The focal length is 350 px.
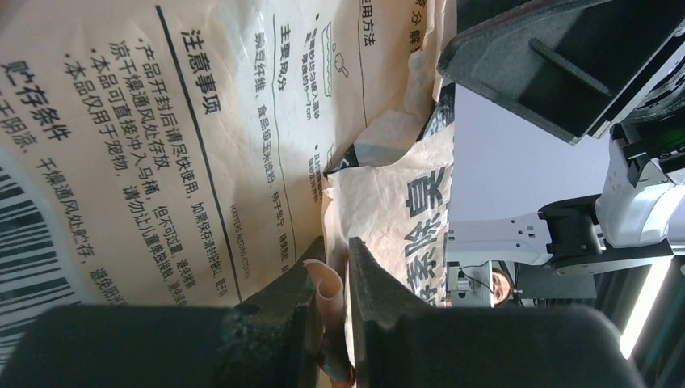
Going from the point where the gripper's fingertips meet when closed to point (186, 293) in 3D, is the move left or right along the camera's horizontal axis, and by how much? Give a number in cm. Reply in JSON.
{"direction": "left", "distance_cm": 4.8}

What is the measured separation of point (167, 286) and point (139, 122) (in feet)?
0.165

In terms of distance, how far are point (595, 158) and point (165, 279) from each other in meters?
0.886

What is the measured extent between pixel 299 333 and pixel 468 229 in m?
0.455

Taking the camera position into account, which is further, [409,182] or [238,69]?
[409,182]

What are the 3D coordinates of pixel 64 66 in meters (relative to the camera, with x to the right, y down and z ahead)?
(-0.054, -0.025, 0.066)

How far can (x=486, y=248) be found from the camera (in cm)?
46.5

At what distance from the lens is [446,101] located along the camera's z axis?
15.5 centimetres

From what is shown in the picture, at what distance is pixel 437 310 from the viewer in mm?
33

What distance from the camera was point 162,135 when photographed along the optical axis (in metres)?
0.082

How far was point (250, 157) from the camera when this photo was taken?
105 mm

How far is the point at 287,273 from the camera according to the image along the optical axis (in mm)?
98

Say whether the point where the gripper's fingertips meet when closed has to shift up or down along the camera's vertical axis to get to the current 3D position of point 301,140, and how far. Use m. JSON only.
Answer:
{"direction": "up", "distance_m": 0.039}

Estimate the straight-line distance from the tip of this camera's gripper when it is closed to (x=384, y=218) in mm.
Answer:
25

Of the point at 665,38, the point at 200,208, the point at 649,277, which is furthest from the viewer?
the point at 649,277

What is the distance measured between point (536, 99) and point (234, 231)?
0.139 m

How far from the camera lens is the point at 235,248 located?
11.6cm

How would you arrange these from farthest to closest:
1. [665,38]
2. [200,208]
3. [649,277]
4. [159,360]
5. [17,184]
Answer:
[649,277] → [665,38] → [200,208] → [17,184] → [159,360]

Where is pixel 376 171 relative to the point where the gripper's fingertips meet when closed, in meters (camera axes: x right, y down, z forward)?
(0.016, -0.030, 0.003)

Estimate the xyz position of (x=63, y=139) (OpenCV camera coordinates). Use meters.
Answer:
(-0.058, -0.012, 0.071)

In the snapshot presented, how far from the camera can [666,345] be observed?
2744 mm

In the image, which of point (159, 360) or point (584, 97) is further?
point (584, 97)

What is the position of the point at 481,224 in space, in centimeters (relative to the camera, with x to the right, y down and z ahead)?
(19.0, 3.7, 47.9)

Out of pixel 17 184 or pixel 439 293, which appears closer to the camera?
pixel 17 184

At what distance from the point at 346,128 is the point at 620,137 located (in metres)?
0.268

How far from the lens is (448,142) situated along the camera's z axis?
0.169m
